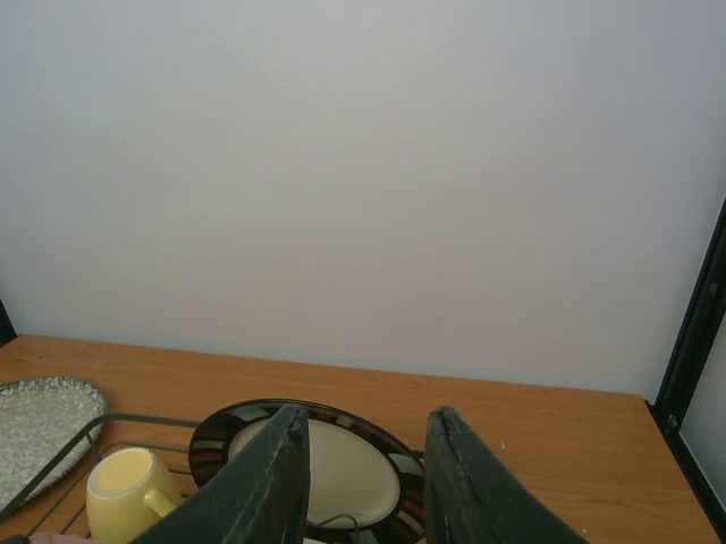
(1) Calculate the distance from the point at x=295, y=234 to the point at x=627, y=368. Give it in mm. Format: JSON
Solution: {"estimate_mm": 529}
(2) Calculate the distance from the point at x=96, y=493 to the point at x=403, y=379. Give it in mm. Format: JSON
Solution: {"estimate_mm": 436}
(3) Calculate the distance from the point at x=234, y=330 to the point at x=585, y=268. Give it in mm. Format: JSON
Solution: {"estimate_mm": 557}
